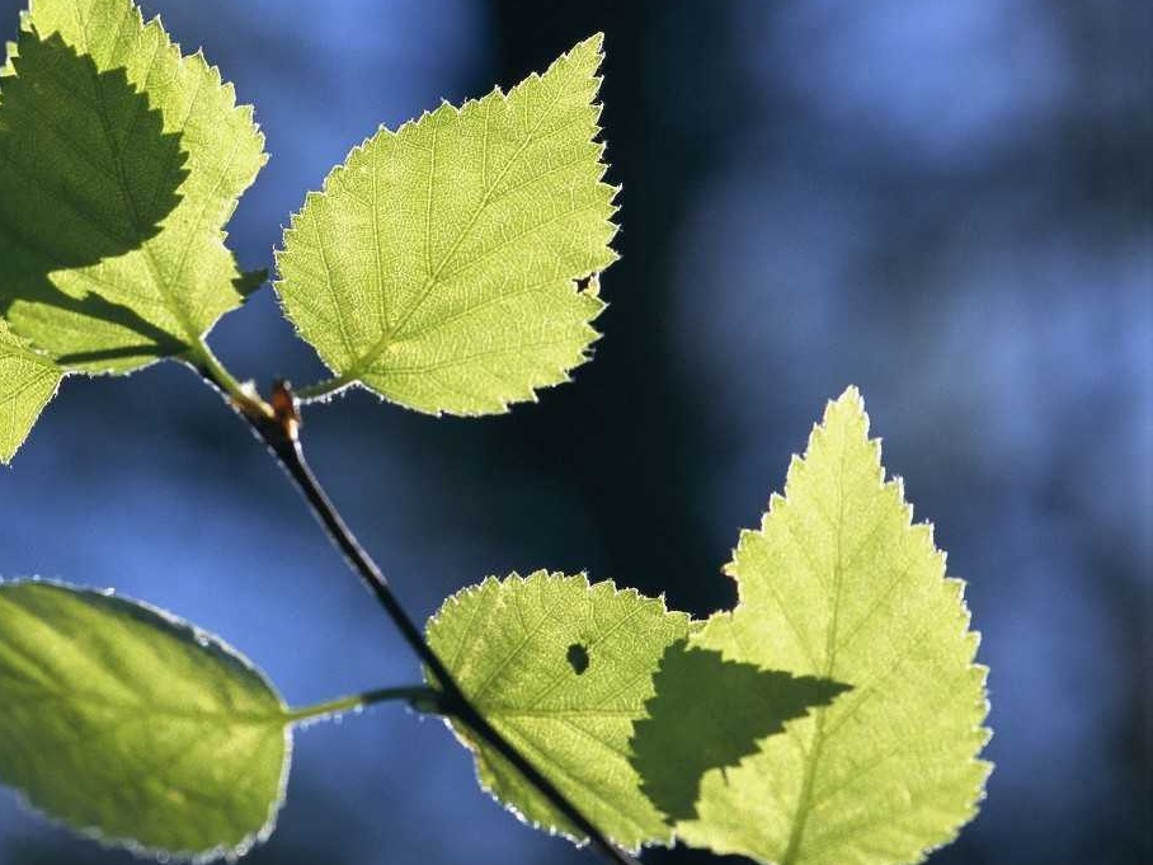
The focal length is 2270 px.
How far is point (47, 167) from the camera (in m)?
0.197
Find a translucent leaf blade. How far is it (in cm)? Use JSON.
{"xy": [106, 175], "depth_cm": 19.9}
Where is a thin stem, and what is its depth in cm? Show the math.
Location: (367, 701)
Edge pixels: (288, 714), (438, 691)
Size in pixels = √((438 - 288)² + (714 - 691)²) = 152 px
True size ≈ 1.3 cm
Depth = focal length · true size / size in pixels = 2270 · 1.3 / 152 = 19.4 cm
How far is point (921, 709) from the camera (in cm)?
18.7
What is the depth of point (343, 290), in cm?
21.5
